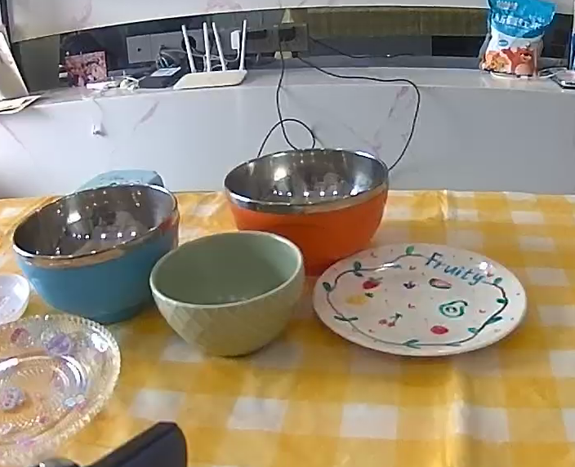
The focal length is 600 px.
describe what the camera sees A table with a yellow and white checked cloth holds blue, orange and green bowls, a plate painted with fruit and a clear shiny dish, with a white router on a ledge behind.
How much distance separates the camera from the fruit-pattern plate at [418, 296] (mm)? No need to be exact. Approximately 423 mm.
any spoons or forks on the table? No, I don't see any spoons or forks on the table.
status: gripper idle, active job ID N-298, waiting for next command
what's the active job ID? N-298
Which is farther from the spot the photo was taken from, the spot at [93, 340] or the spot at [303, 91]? It would be the spot at [303, 91].
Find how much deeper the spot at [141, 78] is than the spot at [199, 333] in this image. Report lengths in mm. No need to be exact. About 1468 mm.
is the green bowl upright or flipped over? It's upright, with its opening facing up.
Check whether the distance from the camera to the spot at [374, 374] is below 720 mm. Yep.
